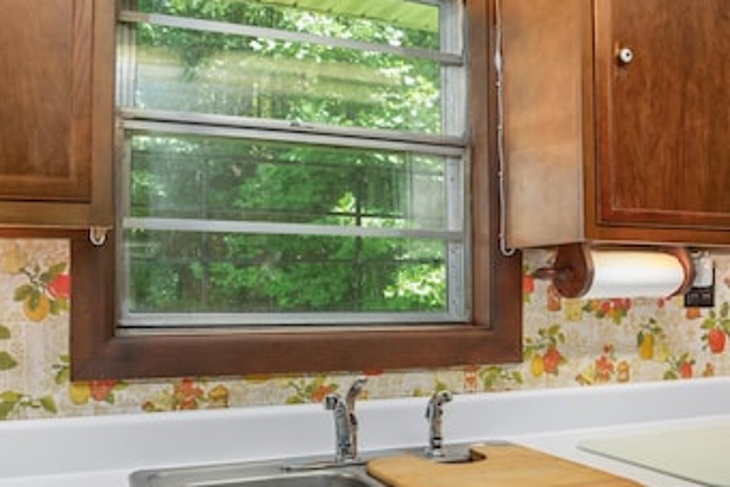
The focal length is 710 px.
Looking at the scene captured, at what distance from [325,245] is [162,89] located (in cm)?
52

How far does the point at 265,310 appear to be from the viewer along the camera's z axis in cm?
164

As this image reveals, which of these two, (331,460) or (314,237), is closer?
(331,460)

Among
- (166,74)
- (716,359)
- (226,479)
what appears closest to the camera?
(226,479)

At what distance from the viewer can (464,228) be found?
1846 millimetres

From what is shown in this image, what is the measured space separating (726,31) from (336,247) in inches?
39.4

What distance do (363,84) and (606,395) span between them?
100cm

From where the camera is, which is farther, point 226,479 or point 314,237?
point 314,237

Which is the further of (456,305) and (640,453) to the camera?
(456,305)

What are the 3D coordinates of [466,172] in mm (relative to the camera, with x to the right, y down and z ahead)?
(261, -178, 1872)

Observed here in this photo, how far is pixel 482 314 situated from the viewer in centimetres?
177

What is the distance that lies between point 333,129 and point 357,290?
1.29ft

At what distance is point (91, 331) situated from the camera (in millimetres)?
1348

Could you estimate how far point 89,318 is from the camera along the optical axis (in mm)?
1350

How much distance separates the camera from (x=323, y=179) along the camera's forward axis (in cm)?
175

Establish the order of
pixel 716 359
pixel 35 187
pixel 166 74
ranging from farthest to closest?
1. pixel 716 359
2. pixel 166 74
3. pixel 35 187

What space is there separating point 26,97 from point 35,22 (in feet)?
0.37

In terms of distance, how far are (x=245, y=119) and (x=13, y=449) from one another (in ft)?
2.84

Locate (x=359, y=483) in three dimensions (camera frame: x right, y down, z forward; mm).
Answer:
(-11, 474, 1352)

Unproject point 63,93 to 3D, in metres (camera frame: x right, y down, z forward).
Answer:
(-0.45, -0.22, 1.07)

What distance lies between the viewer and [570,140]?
5.01ft

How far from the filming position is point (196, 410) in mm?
1432

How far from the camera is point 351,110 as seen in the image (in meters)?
1.81
